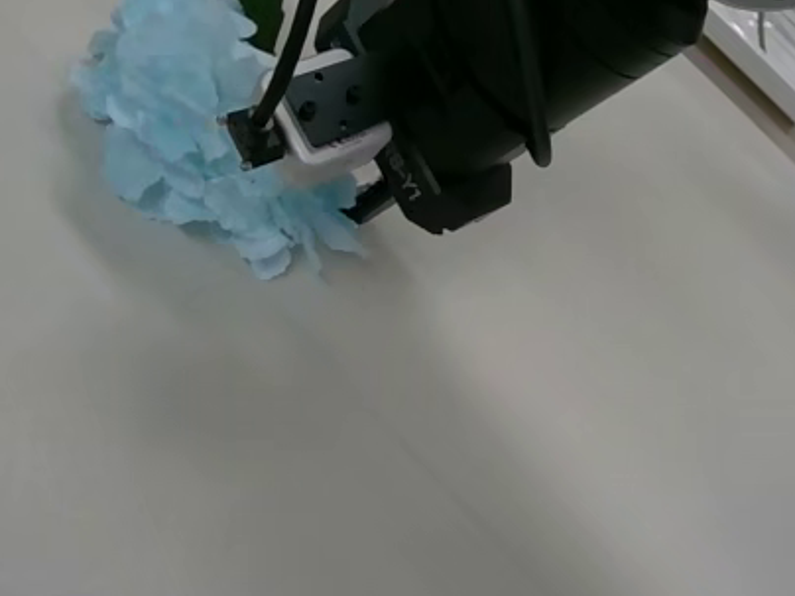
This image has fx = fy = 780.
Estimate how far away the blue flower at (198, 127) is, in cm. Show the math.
Physical size ≈ 14.6 cm
Opposite edges: (122, 1), (285, 271)
Size in pixels = √((285 - 122)² + (271 - 1)²) = 315 px
Distance from the camera = focal length × physical size / size in pixels = 780 × 14.6 / 315 = 36.2 cm
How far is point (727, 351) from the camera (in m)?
0.510
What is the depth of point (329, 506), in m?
0.340
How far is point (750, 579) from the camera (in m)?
0.425
